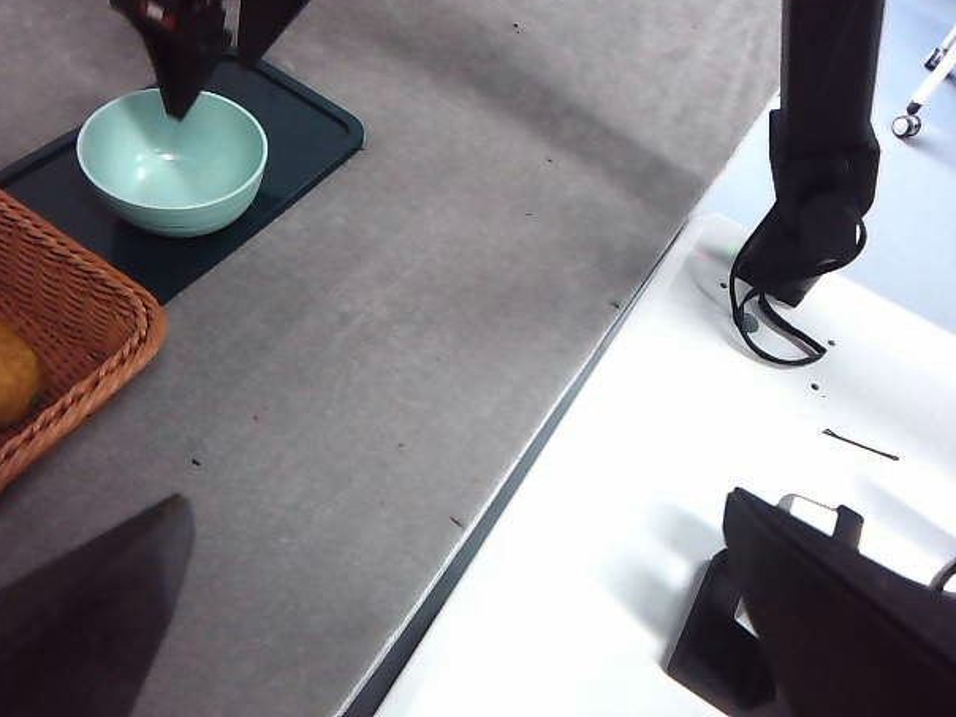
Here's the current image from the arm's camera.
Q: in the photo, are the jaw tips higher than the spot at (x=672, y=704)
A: yes
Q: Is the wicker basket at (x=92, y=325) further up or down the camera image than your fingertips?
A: up
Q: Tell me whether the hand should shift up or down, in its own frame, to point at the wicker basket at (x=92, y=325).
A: down
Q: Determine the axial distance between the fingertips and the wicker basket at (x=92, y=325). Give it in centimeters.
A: 30.1 centimeters
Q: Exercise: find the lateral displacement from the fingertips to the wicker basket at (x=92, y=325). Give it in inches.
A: left by 8.7 inches
